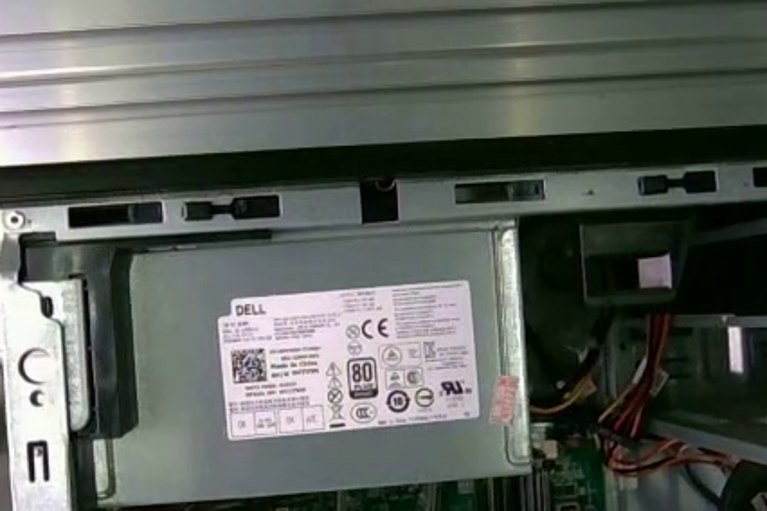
1. What is the maximum extent of the power-supply box in millimeters? A rough figure will do.
117
2. The power-supply box width in millimeters? A rough figure will do.
75
